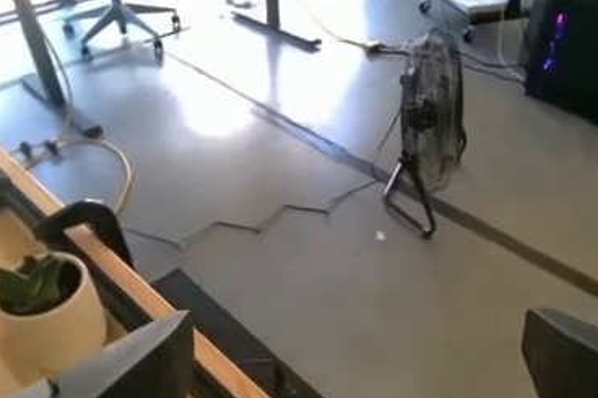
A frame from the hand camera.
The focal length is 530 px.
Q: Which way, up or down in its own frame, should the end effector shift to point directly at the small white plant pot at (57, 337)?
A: down
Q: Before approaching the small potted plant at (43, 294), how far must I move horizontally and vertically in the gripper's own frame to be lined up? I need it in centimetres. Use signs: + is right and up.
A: (-23.5, -13.8)
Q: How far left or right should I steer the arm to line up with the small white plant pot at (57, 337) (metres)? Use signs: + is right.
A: -0.224
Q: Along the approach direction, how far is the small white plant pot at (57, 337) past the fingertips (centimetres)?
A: 27.5
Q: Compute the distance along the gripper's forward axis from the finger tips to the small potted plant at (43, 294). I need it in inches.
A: 11.2
